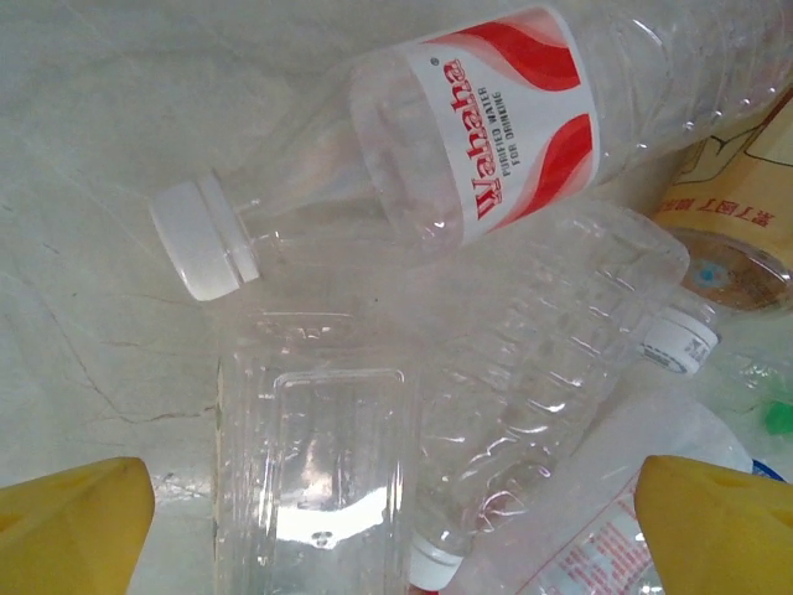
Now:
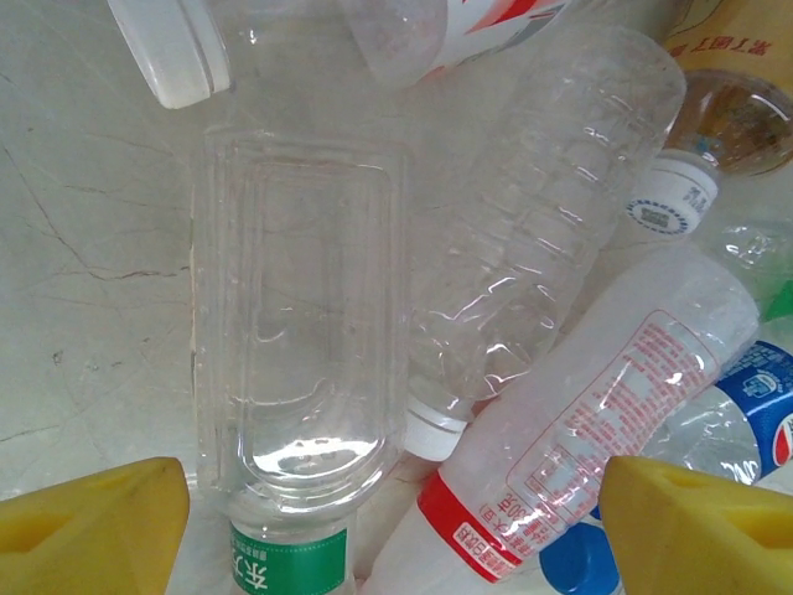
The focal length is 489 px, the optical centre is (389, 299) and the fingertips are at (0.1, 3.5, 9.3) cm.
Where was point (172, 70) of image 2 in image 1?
[203, 275]
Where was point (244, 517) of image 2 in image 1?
out of view
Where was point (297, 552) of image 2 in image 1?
out of view
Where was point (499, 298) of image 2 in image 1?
[499, 452]
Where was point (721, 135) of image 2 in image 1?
[723, 292]
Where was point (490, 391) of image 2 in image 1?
[488, 526]
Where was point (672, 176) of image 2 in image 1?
[675, 327]
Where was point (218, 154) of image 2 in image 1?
[246, 371]
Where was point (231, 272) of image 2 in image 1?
[255, 473]
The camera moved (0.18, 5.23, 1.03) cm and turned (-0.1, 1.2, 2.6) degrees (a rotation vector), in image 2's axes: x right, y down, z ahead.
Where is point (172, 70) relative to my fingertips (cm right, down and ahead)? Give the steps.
Match in image 1: (203, 275)
Lens distortion: small
Without the rotation = (203, 275) rotated by (0.1, -1.2, -2.6) degrees = (190, 283)
Shift in y = 283 - 70 = 213 px
Pixels from centre = 283 - 299 = -16 px
Depth = (focal length × move down - pixels from centre × move ahead) / shift = (489 × 5.23 - (-16) × 1.03) / 213 = (2557.47 - (-16.48)) / 213 = 2573.95 / 213 = 12.1 cm
Right of the camera = (x - centre x) × depth / focal length = (172 - 389) × 12.1 / 489 = -5.4 cm
Down from the camera = (y - centre y) × depth / focal length = (70 - 299) × 12.1 / 489 = -5.7 cm
From the fingertips = (right, down, depth) - fingertips = (-5.4, -5.7, 12.1) - (0.1, 3.5, 9.3) = (-5.5, -9.2, 2.8) cm
Would the fingertips close on that exact spot? no
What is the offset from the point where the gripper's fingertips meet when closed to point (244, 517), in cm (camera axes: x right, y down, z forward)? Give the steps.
Match in image 1: out of view, so can't triangulate
Estimated depth ≈ 13.1 cm
Right of the camera = (x - centre x) × depth / focal length = (244 - 389) × 13.1 / 489 = -3.9 cm
Down from the camera = (y - centre y) × depth / focal length = (517 - 299) × 13.1 / 489 = 5.8 cm
From the fingertips = (right, down, depth) - fingertips = (-3.9, 5.8, 13.1) - (0.1, 3.5, 9.3) = (-4.0, 2.3, 3.8) cm
Would the fingertips close on that exact spot? no
